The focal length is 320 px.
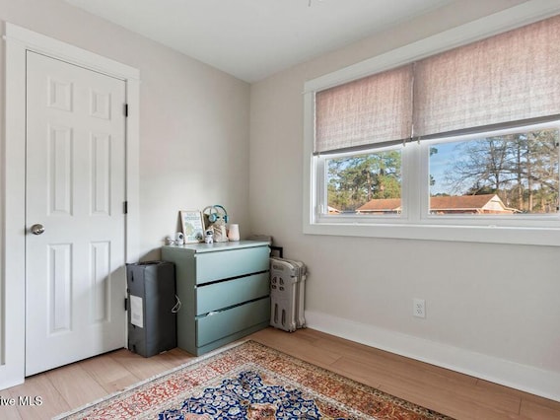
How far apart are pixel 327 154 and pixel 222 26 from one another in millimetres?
1333

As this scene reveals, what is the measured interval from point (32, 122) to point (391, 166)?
2524 millimetres

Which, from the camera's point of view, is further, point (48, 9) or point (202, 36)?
point (202, 36)

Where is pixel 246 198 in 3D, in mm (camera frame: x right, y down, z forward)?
(-363, -123, 3421)

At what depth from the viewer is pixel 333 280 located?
2760 mm

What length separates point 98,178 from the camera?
224 cm

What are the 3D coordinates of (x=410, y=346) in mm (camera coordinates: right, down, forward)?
(943, 990, 2338)

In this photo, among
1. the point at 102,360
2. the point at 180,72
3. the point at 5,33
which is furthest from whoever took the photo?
the point at 180,72

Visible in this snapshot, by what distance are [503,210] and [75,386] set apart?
2838 millimetres

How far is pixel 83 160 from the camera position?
2.16 meters

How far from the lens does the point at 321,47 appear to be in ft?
8.96

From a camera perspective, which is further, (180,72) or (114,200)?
(180,72)

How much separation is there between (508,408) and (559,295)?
0.69m

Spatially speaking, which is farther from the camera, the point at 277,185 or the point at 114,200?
the point at 277,185

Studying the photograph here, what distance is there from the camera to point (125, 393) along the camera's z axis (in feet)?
5.77

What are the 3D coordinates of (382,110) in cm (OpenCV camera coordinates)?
(80, -78, 253)

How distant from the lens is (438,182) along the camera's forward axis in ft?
7.60

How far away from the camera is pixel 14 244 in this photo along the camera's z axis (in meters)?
1.84

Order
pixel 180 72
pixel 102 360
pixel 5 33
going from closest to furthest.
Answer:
pixel 5 33, pixel 102 360, pixel 180 72

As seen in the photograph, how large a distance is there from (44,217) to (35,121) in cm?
61

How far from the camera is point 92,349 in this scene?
2.19 metres

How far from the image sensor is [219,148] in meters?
3.13

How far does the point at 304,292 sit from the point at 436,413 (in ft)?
4.59
